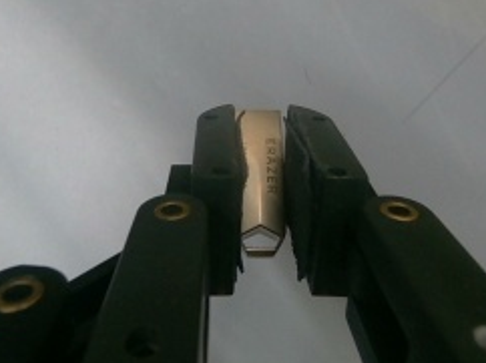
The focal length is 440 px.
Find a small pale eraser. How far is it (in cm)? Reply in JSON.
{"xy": [264, 183], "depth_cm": 9.2}
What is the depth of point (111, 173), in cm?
14.3
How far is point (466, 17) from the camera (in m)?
0.168
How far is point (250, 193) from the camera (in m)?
0.091
